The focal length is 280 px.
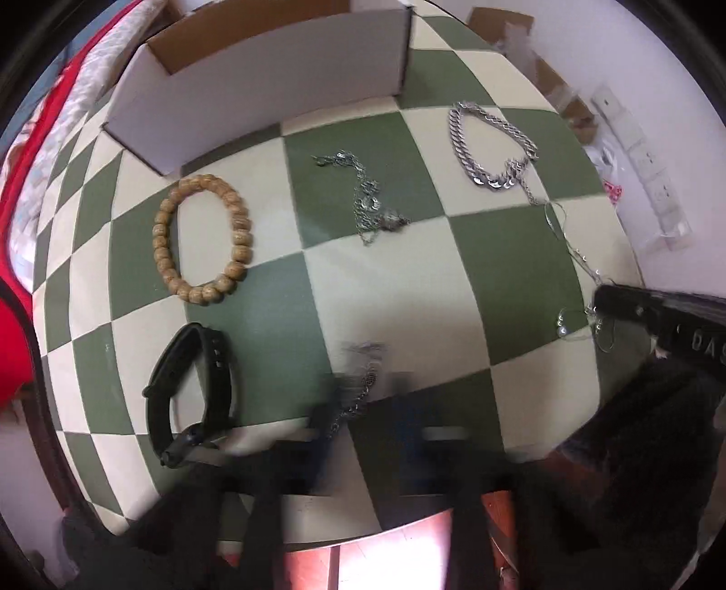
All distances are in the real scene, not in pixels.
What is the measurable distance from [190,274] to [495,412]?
0.607 feet

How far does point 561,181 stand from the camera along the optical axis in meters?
0.139

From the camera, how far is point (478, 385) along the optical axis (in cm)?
12.9

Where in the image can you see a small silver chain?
[359, 386]

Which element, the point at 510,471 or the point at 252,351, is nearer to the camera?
the point at 510,471

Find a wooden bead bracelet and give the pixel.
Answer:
(201, 238)

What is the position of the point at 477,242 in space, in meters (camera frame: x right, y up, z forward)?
(0.059, 0.035, 0.136)

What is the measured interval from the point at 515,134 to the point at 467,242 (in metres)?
0.097

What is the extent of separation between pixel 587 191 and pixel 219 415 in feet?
0.884

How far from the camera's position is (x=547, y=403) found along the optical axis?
0.126 meters

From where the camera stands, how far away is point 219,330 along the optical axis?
0.440 ft

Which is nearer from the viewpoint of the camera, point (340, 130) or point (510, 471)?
point (510, 471)

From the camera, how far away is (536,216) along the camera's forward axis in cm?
13.7

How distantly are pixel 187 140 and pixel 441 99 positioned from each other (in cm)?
17.0

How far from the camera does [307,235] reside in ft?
0.452

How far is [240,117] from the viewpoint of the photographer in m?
0.129

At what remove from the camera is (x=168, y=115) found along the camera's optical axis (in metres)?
0.099

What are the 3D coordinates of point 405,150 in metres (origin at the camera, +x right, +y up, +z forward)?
(0.023, 0.091, 0.142)
